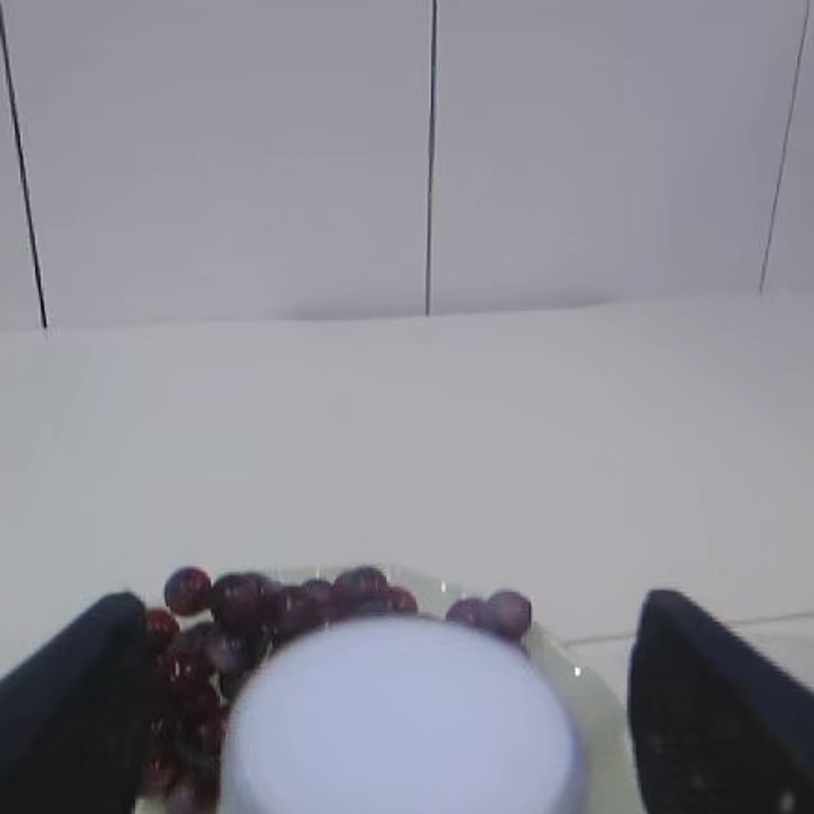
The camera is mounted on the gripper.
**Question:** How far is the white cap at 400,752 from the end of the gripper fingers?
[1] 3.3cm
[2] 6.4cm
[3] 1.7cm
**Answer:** 1

